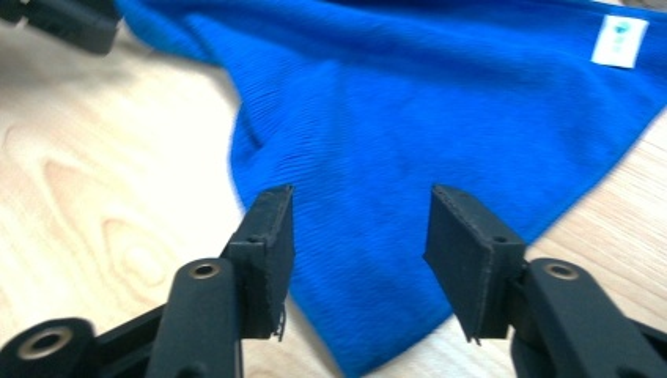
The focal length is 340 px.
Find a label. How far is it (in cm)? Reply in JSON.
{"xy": [619, 41], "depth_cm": 21.0}
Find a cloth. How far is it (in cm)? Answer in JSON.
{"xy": [409, 118], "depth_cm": 18.8}
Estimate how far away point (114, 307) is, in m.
0.136
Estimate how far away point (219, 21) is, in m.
0.222
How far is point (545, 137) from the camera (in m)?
0.180
